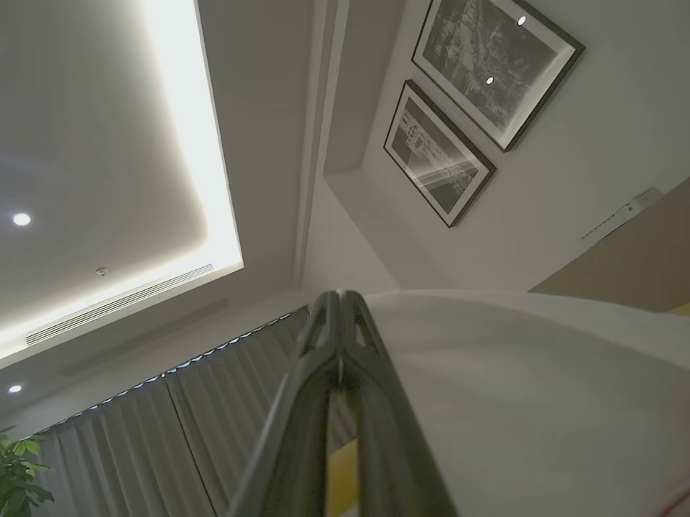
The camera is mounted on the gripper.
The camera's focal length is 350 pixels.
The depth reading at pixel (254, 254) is 2.99 m.
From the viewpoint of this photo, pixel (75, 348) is 2.68 m away.
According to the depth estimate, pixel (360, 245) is 2.15 m from the camera.
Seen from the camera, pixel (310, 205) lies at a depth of 2.64 m.
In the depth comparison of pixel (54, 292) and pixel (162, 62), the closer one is pixel (162, 62).
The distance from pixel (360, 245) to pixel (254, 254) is 1.20 m.
